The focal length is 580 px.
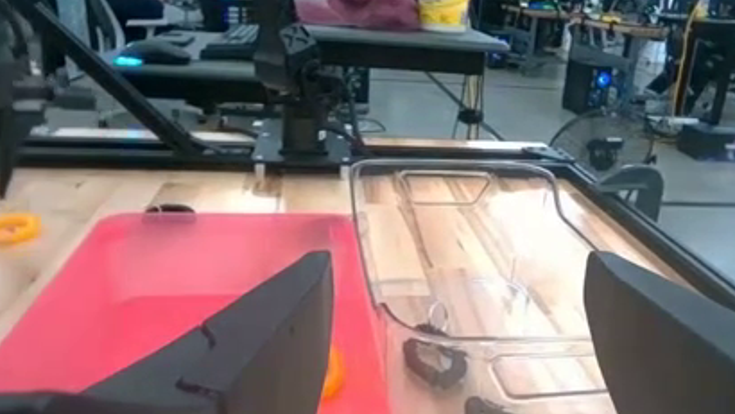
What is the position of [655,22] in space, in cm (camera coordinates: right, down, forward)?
(213.1, -136.5, 406.5)

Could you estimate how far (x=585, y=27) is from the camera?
15.182ft

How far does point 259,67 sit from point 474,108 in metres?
0.826

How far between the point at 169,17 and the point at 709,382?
3957 millimetres

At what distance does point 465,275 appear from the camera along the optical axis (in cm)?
52.6

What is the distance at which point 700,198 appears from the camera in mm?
3077

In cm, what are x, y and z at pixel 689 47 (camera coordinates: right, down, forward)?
(221.1, -109.3, 376.0)

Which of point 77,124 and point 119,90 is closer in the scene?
point 119,90

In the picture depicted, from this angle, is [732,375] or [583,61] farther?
[583,61]

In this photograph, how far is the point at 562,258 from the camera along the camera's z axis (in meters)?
0.565

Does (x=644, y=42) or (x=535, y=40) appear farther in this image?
(x=535, y=40)

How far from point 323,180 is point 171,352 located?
2.195 ft

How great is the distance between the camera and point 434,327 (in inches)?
17.66

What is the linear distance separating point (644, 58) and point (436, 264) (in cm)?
449.3

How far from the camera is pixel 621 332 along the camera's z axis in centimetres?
9.0

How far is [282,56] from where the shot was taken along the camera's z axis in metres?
0.684

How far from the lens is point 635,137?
2950 millimetres

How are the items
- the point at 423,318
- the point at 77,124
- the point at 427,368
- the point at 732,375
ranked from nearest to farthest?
the point at 732,375 → the point at 427,368 → the point at 423,318 → the point at 77,124

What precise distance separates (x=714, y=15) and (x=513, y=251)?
14.134 ft

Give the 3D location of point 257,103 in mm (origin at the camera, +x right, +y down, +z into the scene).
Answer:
(-200, -191, 1068)

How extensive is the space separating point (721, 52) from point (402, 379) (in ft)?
14.087

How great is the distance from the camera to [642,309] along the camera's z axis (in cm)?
8.3

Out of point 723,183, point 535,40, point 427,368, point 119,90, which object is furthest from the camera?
point 535,40
